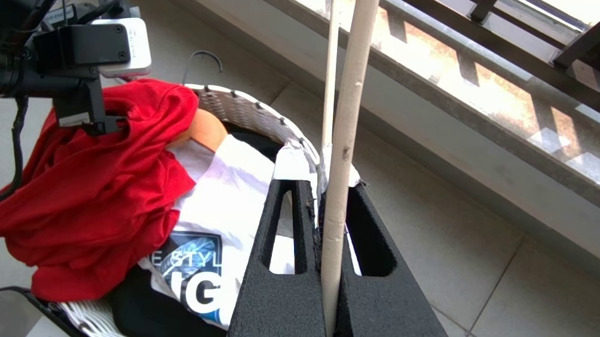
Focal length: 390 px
Say whether the spot at (462,155) is located less than 100 centimetres from the camera that shot this. Answer: yes
Judging from the image, how far is the spot at (217,191) from the spot at (404,64)? Answer: ~34.7 centimetres
Out of the spot at (468,50) and the spot at (446,218), which is closer in? Answer: the spot at (468,50)
